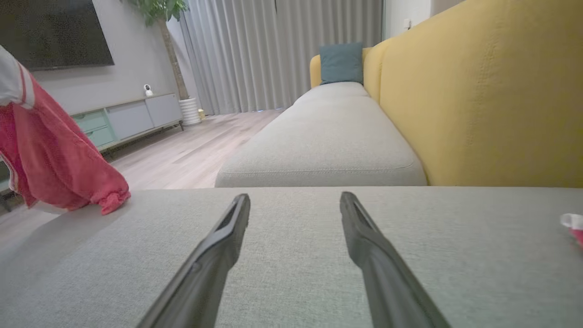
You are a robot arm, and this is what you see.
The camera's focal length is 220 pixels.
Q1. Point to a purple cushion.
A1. purple cushion not visible

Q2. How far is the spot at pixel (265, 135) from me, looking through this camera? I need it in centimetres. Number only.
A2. 79.7

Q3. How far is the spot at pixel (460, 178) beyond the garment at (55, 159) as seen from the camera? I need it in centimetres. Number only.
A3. 8.3

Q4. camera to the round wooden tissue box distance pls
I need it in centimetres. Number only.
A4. not in the image

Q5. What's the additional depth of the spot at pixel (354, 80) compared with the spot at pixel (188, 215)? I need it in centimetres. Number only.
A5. 206.9

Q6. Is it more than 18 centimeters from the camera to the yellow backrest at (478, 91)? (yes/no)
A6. yes

